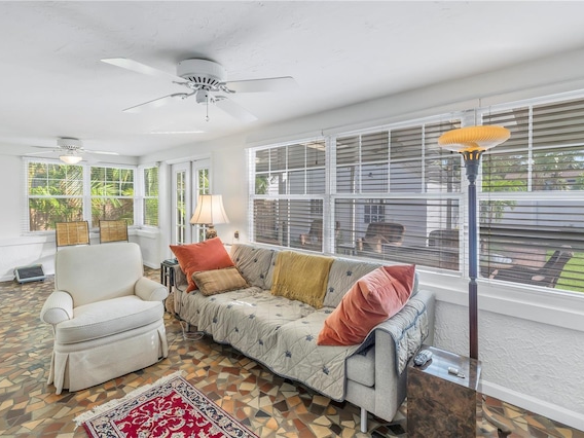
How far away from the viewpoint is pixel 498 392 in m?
2.12

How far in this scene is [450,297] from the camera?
2327 millimetres

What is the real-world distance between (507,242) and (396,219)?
0.83 m

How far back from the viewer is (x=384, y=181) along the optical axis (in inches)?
109

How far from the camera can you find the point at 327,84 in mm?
2443

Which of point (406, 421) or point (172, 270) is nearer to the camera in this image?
point (406, 421)

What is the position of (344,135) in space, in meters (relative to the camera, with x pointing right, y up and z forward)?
(0.53, 0.84, 3.04)

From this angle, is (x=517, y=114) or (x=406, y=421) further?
(x=517, y=114)

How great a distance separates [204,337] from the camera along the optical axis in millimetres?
3038

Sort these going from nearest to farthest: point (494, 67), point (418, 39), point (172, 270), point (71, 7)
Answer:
point (71, 7)
point (418, 39)
point (494, 67)
point (172, 270)

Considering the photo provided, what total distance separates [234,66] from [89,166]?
5303 millimetres

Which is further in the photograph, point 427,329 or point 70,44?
point 427,329

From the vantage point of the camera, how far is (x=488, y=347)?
217cm

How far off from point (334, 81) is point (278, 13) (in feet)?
3.13

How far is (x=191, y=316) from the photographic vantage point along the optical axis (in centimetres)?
300

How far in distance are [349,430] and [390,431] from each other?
0.25 m

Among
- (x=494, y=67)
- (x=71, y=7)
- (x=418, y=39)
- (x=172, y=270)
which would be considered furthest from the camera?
(x=172, y=270)

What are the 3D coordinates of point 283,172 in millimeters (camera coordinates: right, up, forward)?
(-107, 564, 3656)

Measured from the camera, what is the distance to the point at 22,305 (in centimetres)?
386

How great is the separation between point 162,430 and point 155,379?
1.95 feet

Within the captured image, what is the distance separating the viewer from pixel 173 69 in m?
2.15

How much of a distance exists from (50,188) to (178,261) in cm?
401

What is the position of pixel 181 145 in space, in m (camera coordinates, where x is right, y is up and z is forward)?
(-1.89, 1.26, 5.18)
